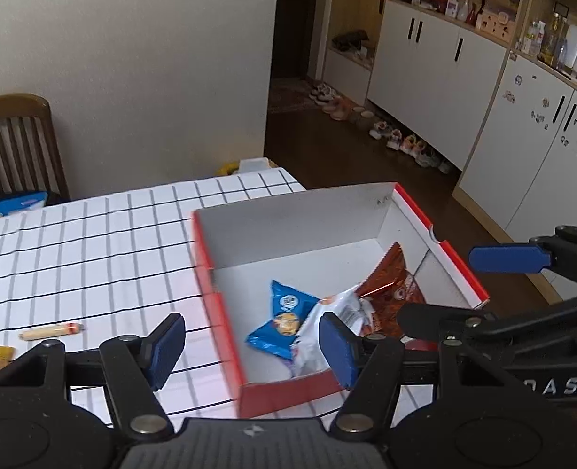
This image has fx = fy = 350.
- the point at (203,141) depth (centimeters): 130.3
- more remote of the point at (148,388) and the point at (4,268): point at (4,268)
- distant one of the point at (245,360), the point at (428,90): point at (428,90)
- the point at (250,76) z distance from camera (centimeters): 120.4
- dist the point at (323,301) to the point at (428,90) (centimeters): 203.1
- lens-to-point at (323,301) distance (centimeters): 39.2
